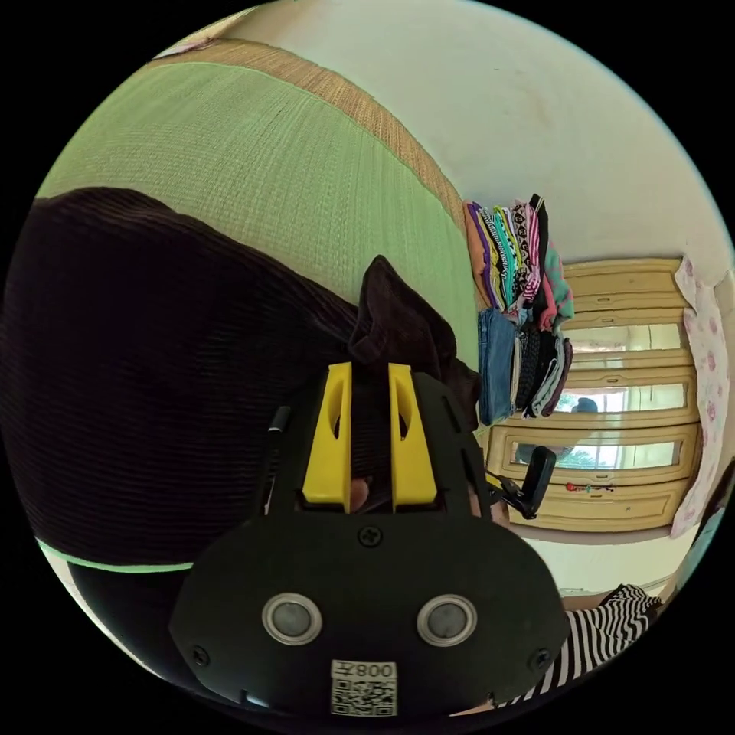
**How far off is the surface at (490, 364) from whoever took this picture?
a. 44 cm b. 85 cm**
b

**Measure the straight-line distance from the surface at (465, 371) to the surface at (311, 207).
a. 41 cm b. 62 cm c. 27 cm**
b

**How far off is the surface at (468, 310) from whoever took this picture?
a. 118 cm b. 35 cm c. 79 cm d. 53 cm**
c

**How far are the surface at (501, 402) and the surface at (300, 359) from each other?
a. 63 cm b. 106 cm**
b

**Along the viewing direction, how far away is the surface at (418, 221)?
a. 54 cm b. 32 cm**
a

